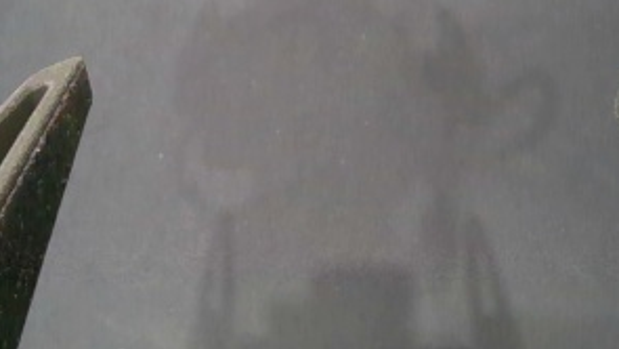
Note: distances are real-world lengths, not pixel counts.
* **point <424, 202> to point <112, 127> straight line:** 14.5 centimeters.
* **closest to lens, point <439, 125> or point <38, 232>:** Point <38, 232>.
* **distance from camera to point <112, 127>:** 31.1 centimeters.
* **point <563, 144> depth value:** 29.9 centimeters.
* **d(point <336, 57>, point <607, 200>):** 13.3 centimeters.
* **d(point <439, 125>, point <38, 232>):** 22.6 centimeters.
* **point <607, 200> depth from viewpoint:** 29.7 centimeters.
